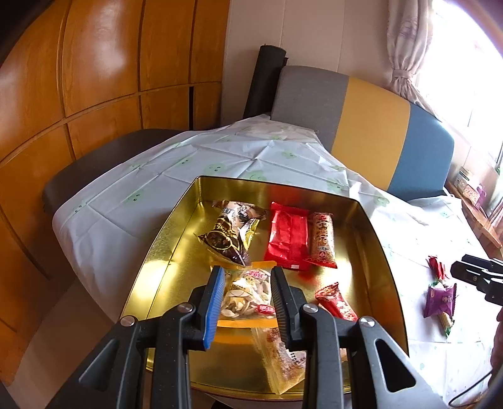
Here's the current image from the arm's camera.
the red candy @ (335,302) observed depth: 7 inches
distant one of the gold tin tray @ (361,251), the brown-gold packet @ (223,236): the gold tin tray
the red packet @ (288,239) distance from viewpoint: 10 inches
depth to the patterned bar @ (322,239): 9 inches
